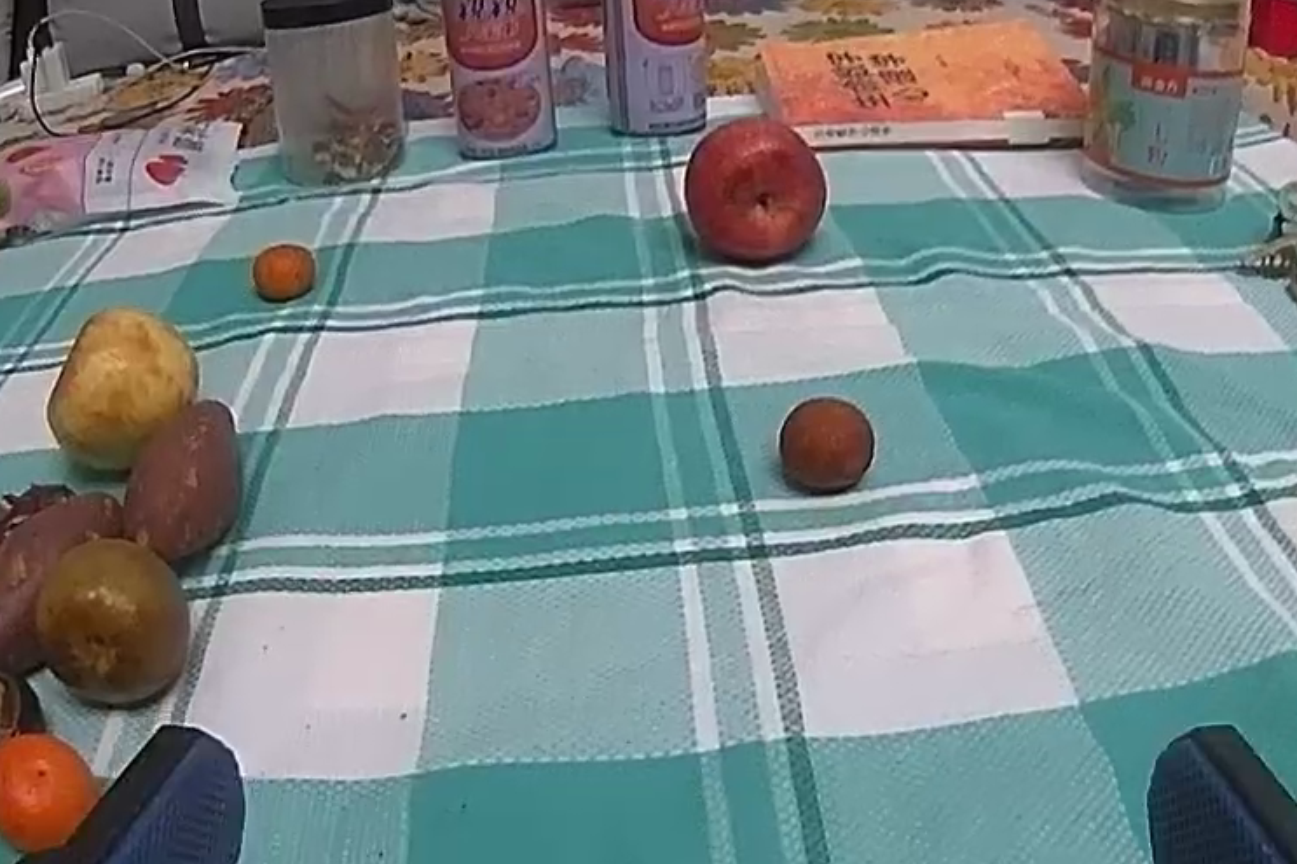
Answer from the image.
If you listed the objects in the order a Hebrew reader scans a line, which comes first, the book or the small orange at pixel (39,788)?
the book
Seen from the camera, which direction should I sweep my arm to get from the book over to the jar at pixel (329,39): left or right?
left
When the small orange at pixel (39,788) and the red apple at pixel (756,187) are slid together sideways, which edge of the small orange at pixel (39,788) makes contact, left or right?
right
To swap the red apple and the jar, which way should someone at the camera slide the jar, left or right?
right
